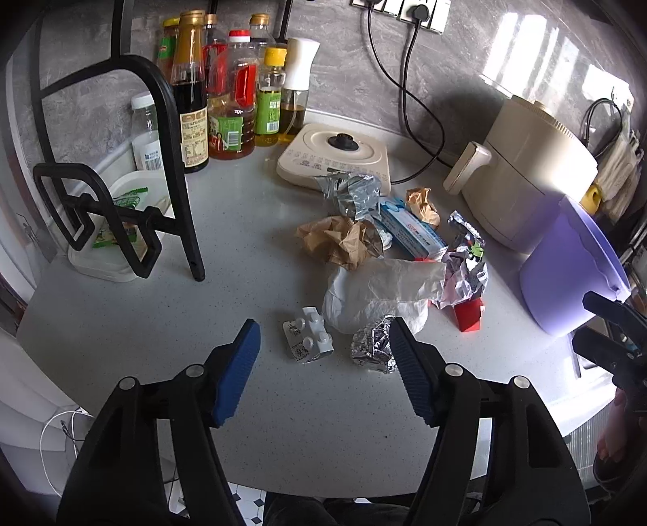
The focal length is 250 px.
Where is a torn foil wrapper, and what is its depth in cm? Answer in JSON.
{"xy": [465, 263], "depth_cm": 23.5}
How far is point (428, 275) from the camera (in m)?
0.208
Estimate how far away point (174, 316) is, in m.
0.195
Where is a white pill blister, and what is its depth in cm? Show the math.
Location: (309, 336)
Opposite edges: (299, 317), (318, 359)
Apparent size = √((318 − 299)² + (359 − 317)²) = 46 px
Real size ≈ 3.7 cm
Distance from the camera = focal length × real size ÷ apparent size = 250 × 3.7 ÷ 46 = 20.1 cm
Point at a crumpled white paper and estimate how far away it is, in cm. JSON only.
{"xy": [379, 292], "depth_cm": 21.9}
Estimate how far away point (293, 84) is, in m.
0.358
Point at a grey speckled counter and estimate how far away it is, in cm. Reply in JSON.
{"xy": [161, 323], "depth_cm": 18.7}
